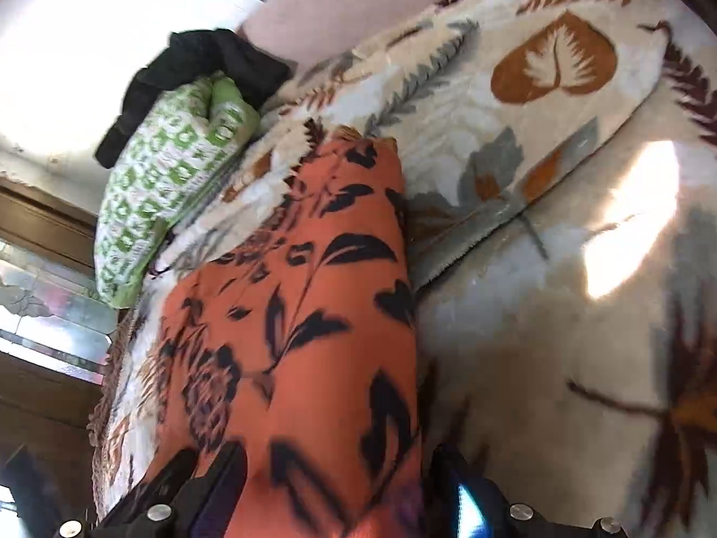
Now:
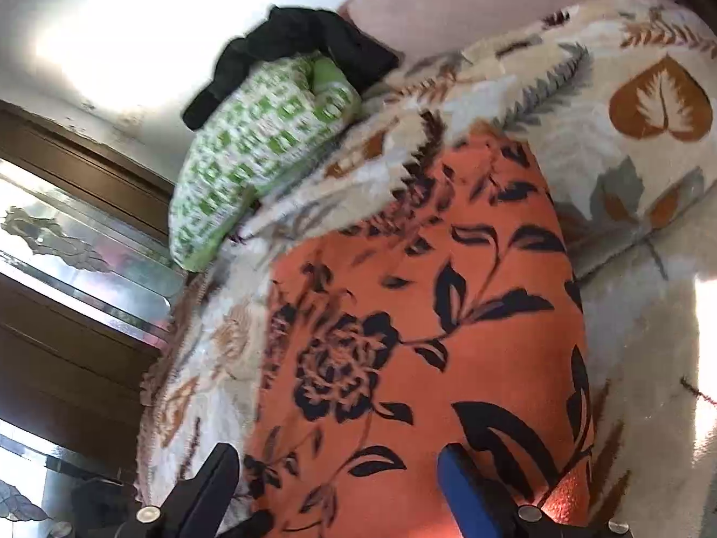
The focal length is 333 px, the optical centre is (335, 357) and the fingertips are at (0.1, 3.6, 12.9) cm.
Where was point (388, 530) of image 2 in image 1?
out of view
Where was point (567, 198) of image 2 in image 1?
[434, 186]
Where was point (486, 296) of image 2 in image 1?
[297, 322]
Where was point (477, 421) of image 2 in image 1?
[284, 458]
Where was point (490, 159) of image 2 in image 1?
[333, 167]
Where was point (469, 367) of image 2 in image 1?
[283, 400]
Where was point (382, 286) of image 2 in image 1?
[228, 318]
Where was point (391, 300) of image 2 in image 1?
[234, 332]
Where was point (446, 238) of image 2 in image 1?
[282, 260]
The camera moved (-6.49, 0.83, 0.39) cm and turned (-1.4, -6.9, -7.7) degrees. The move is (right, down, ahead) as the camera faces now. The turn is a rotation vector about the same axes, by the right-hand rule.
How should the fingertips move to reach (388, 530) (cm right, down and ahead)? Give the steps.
In image 1: out of view, so can't triangulate
Estimated depth ≈ 13.2 cm
Right of the camera ≈ 2.3 cm
Down from the camera ≈ 7.7 cm
Offset = (right, down, depth) − fingertips = (2.3, 7.7, 13.2) − (0.1, 3.6, 12.9) = (2.2, 4.1, 0.3) cm
Between the fingers? no
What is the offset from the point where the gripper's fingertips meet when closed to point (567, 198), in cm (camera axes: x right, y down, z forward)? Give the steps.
In image 1: (434, 186)
Lens distortion: too large to triangulate
Estimated depth ≈ 17.3 cm
Right of the camera ≈ 16.5 cm
Down from the camera ≈ -11.3 cm
Offset = (right, down, depth) − fingertips = (16.5, -11.3, 17.3) − (0.1, 3.6, 12.9) = (16.4, -14.9, 4.4) cm
Between the fingers? no
